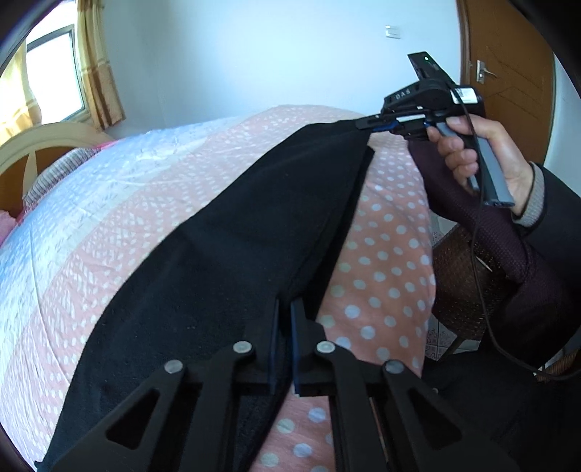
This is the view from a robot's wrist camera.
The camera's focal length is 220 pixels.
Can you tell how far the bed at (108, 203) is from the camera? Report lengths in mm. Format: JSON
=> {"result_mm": 345}
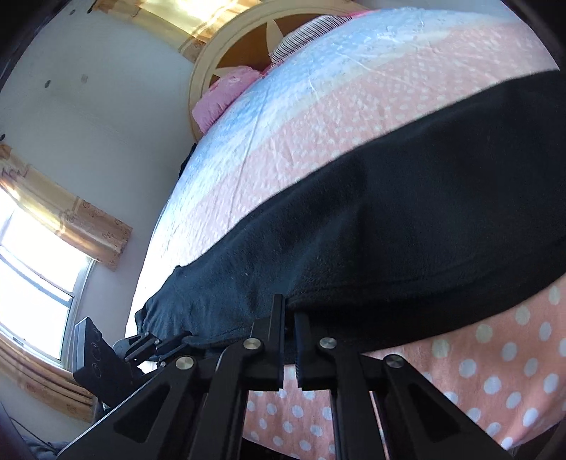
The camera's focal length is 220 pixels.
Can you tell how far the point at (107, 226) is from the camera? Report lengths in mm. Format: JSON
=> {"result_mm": 1271}
